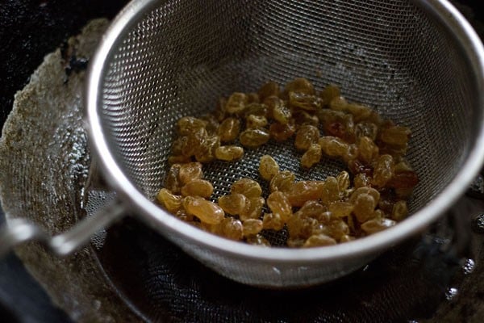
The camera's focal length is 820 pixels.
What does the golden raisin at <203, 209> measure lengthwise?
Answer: about 1.5cm
